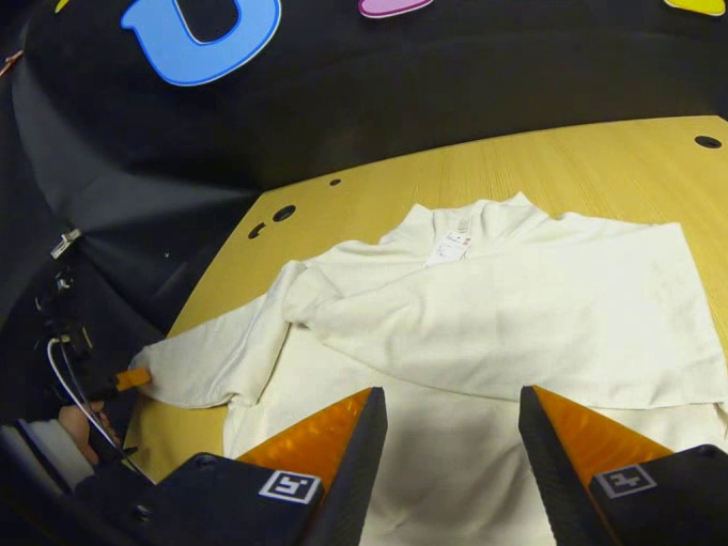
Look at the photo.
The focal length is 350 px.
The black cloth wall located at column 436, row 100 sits 0.531 metres from the camera.
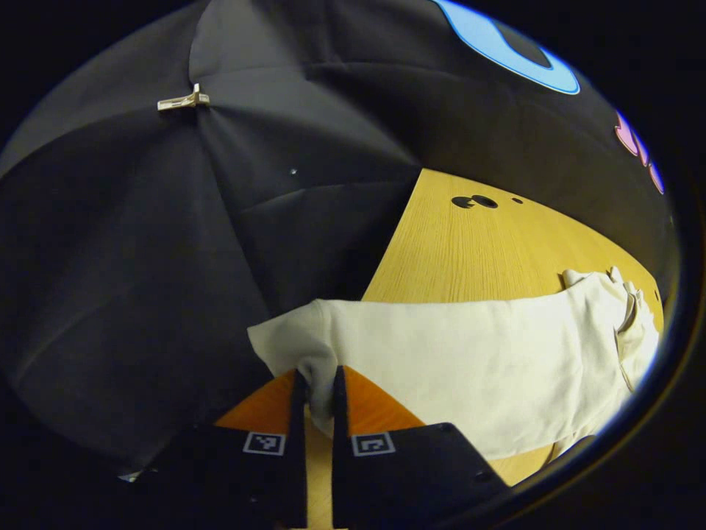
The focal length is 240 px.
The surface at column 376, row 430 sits 0.070 metres from the camera.
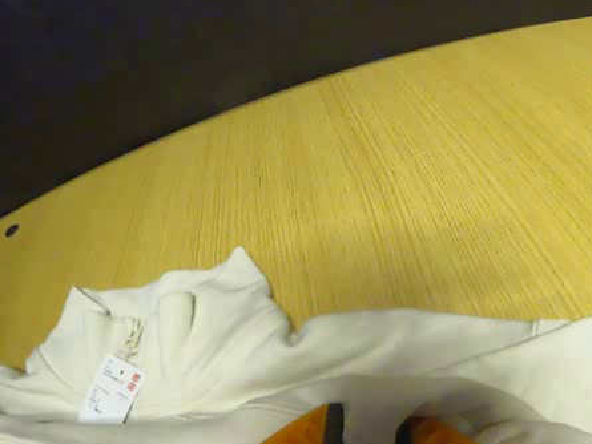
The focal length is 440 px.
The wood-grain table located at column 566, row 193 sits 0.232 metres from the camera.
